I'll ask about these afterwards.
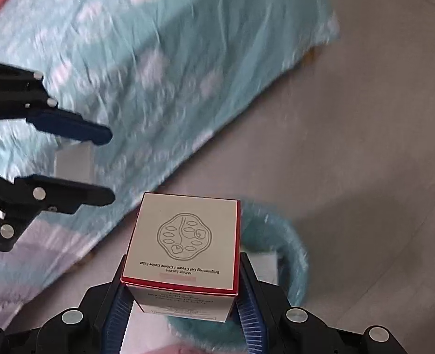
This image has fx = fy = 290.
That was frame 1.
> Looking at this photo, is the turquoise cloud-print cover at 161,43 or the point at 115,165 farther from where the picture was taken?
The farther one is the point at 115,165.
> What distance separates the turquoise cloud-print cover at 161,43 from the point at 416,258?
It comes to 27.4 in.
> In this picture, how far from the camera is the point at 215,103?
Estimated at 24.5 in.
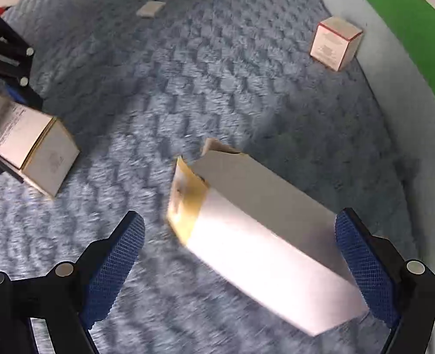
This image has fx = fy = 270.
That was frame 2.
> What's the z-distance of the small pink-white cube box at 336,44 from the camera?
The depth is 8.9 in.
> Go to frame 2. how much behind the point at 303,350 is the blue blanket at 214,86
Something like 4.1 in.
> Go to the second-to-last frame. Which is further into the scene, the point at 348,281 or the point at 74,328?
It would be the point at 348,281.
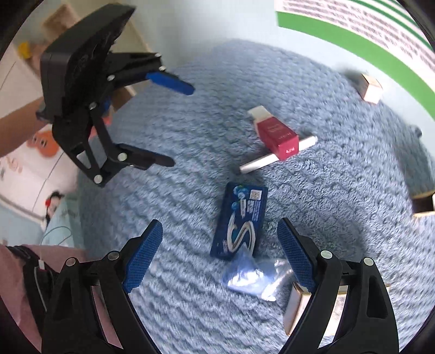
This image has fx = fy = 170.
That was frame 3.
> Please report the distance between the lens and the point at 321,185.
Close to 7.1 in.
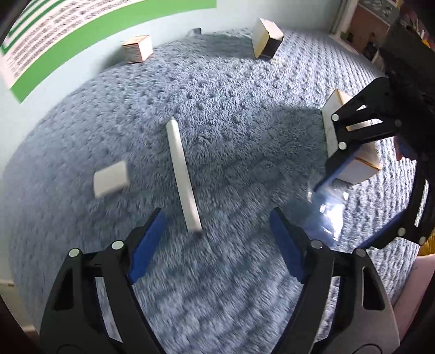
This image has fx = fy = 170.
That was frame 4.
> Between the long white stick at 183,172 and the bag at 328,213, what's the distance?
Roughly 6.0 in in a straight line.
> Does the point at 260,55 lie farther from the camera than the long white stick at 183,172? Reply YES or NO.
YES
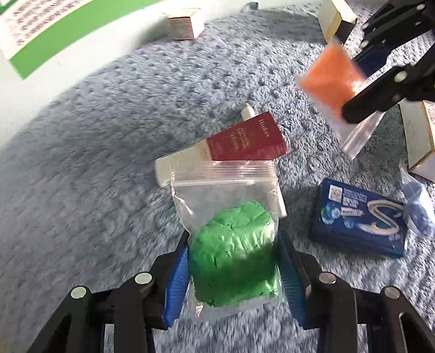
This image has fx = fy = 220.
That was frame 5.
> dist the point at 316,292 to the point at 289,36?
roughly 13.9 in
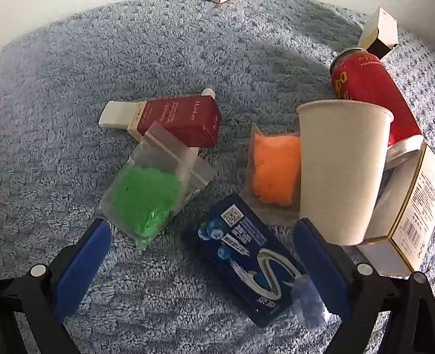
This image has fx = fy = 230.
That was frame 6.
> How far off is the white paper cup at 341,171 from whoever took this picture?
It's about 4.7 in away.
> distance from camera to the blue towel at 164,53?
It's about 8.9 in away.
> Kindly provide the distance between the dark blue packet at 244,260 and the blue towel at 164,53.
The distance is about 8.9 in.
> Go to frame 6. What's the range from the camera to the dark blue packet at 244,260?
I'd estimate 5.6 in.
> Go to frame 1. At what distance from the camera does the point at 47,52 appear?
Estimated at 18.6 in.
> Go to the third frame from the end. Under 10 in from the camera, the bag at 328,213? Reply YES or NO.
YES
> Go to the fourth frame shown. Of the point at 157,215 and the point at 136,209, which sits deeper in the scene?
It's the point at 136,209.
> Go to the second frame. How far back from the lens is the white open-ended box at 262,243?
4.6 in or so.
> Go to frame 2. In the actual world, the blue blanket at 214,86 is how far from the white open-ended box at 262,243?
Straight line: 6.6 in.
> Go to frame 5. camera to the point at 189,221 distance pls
Depth: 3.8 in.
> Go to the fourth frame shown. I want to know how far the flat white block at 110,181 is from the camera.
Estimated at 5.6 in.
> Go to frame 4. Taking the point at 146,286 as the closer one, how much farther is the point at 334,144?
Estimated 1.9 in.
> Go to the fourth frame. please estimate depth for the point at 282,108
Approximately 7.8 in.
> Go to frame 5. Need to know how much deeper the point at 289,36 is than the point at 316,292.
The point at 289,36 is 8.8 in farther back.
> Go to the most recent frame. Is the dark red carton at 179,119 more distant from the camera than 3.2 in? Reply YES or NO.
YES
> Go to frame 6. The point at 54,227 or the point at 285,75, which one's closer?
The point at 54,227 is in front.
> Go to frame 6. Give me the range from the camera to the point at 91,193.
About 6.8 in from the camera.
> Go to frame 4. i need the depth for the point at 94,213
I'd say 5.2 in.
